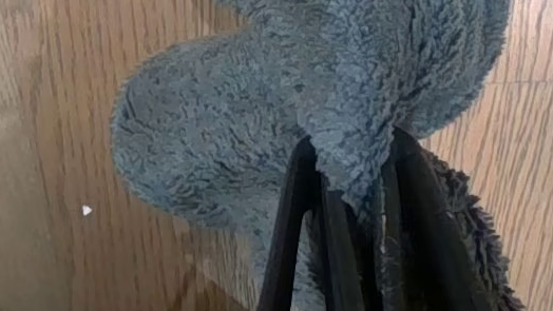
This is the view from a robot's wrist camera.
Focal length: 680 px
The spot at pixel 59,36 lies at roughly 0.463 m from the camera.
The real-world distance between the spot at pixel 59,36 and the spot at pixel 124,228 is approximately 0.150 m.
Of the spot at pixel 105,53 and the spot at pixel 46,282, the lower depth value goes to the spot at pixel 105,53.
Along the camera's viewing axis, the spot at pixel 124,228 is 0.520 m out.
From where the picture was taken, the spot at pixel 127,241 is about 0.524 m away.
